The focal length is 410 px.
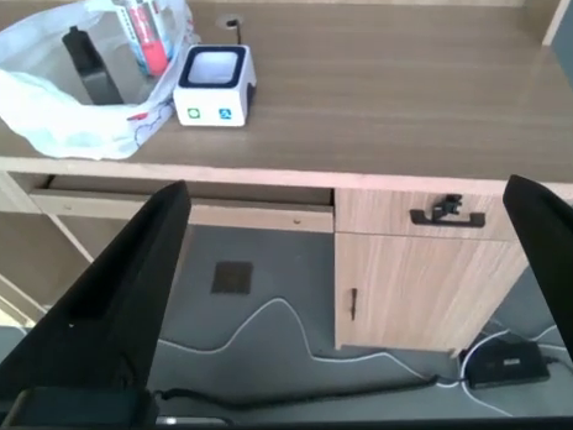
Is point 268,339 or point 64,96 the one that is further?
point 268,339

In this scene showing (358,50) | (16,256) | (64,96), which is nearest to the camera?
(64,96)

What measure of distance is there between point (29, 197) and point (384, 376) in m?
0.888

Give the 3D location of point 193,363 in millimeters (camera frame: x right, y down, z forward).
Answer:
(-240, 385, 1064)

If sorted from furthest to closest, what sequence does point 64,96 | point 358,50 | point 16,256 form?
point 16,256 → point 358,50 → point 64,96

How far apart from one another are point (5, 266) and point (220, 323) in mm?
523

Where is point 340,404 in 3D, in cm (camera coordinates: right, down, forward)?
(13.6, 47.6, 100.6)

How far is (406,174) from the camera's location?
1.659 ft

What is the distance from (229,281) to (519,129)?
0.871m

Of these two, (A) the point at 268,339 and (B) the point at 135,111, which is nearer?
(B) the point at 135,111

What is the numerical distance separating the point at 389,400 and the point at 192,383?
0.502m

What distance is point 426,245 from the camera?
2.026 ft

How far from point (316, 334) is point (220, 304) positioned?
28.3 centimetres

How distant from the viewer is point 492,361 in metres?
1.032

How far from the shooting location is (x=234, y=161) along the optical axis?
0.542m

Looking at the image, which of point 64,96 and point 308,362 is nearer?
point 64,96

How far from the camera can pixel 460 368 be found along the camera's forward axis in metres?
1.048

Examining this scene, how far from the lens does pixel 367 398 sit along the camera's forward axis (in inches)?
39.90

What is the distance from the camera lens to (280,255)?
1225mm

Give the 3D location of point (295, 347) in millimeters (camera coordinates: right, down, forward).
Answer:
(26, 350, 1067)

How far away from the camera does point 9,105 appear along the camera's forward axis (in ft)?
1.667

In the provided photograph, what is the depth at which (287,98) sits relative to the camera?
621 mm

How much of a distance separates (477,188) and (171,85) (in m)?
0.437
